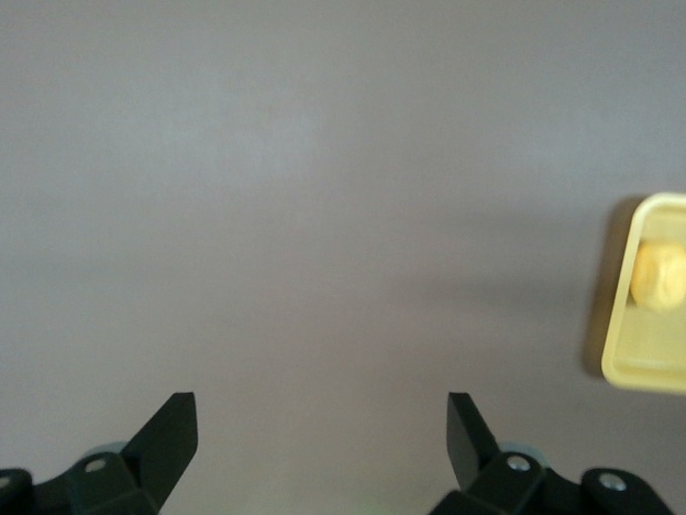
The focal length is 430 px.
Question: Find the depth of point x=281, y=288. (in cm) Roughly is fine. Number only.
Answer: 61

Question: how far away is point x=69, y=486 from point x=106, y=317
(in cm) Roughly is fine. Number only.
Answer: 61

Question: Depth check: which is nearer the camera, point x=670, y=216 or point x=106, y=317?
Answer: point x=670, y=216

